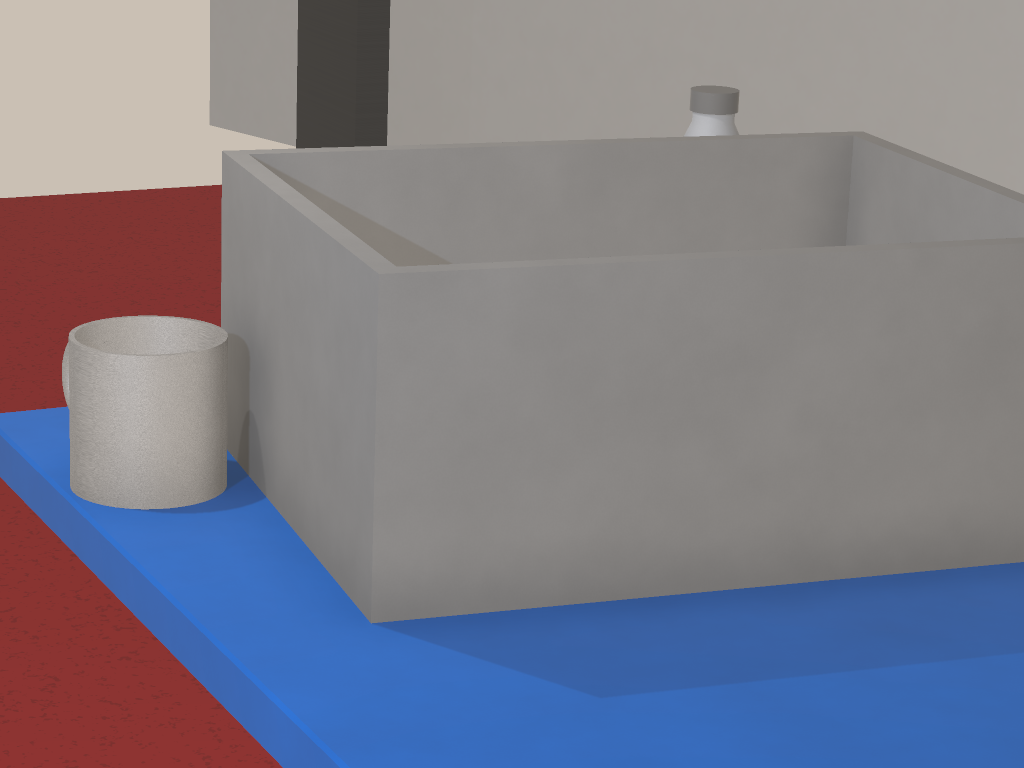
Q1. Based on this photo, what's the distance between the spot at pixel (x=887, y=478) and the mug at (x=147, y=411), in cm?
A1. 39 centimetres

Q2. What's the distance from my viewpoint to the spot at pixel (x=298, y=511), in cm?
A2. 135 centimetres

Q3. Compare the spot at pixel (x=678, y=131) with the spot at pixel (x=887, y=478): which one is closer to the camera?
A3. The spot at pixel (x=887, y=478)

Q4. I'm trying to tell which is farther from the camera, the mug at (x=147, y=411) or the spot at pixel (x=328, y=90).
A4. The spot at pixel (x=328, y=90)

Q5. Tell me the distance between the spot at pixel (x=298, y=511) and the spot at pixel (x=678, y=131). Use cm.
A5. 451 centimetres

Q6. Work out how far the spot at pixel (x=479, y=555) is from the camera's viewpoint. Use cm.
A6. 125 centimetres

